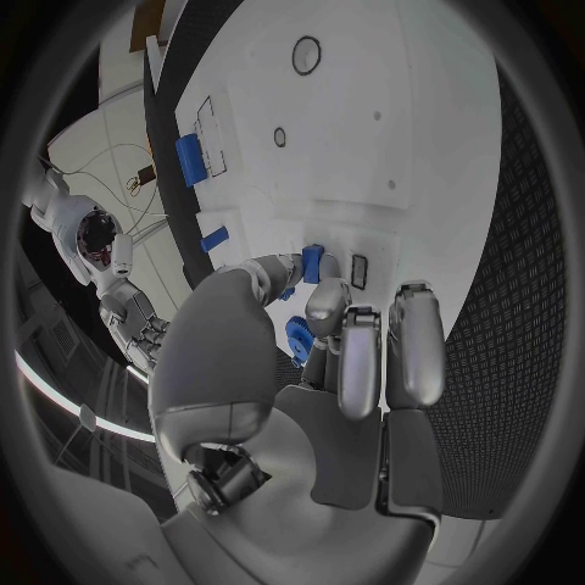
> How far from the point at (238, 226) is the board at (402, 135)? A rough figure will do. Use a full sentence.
Between the board at (402, 135) and the point at (238, 226), the distance is 18 centimeters.
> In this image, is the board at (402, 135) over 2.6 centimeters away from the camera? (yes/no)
Yes.
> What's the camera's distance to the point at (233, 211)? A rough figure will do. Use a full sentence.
The photo places the point at (233, 211) at a depth of 18 centimeters.
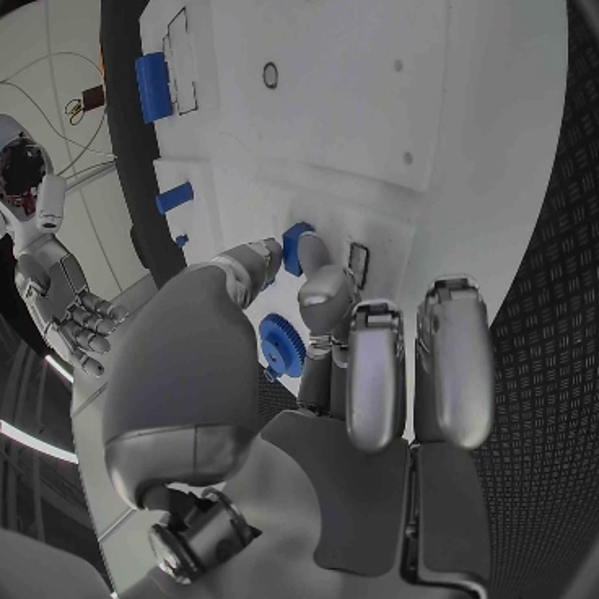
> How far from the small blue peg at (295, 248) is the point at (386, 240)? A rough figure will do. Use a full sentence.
Between the point at (386, 240) and the small blue peg at (295, 248), the distance is 5 centimeters.
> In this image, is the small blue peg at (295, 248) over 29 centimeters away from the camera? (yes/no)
No.
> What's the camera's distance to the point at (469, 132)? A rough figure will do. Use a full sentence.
The photo places the point at (469, 132) at a depth of 6 centimeters.
